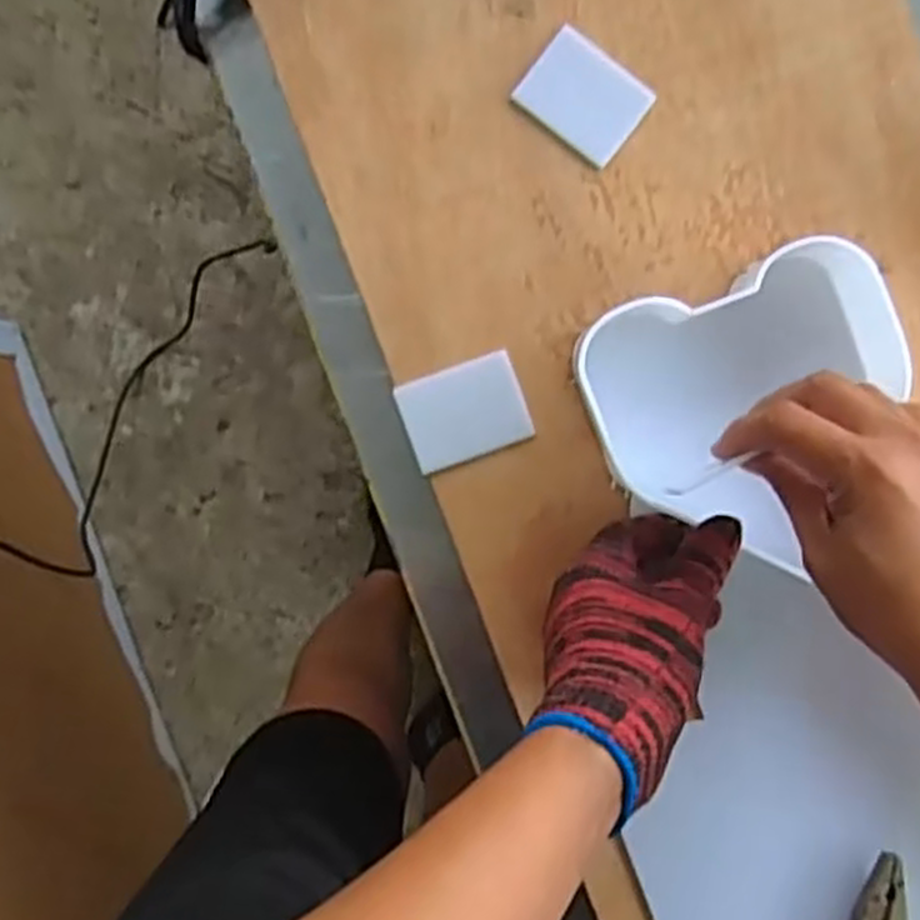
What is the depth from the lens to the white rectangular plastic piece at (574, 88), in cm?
51.9
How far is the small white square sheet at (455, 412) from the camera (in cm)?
51.8
